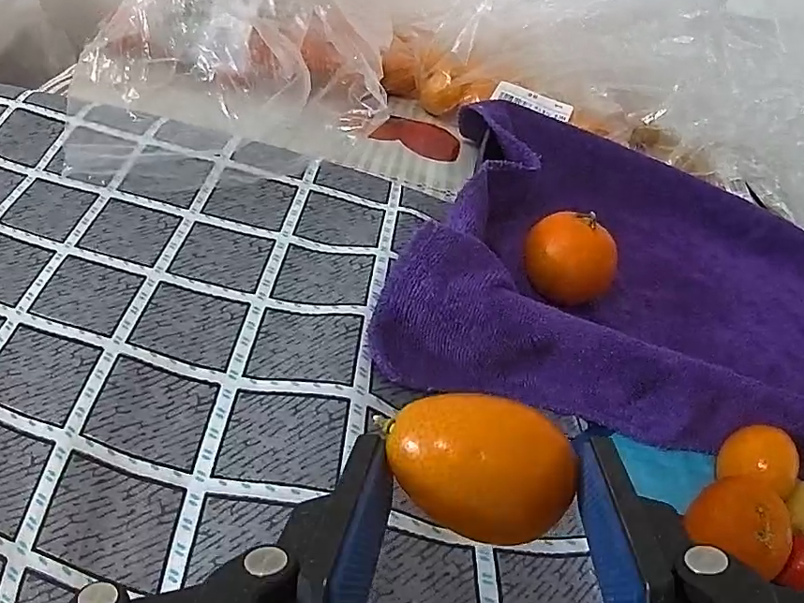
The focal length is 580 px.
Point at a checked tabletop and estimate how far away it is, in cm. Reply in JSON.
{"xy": [25, 330], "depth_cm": 14.8}
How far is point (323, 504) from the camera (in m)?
0.091
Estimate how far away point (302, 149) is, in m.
0.272
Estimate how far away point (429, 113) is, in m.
0.401
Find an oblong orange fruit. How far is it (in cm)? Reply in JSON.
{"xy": [482, 468], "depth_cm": 10.5}
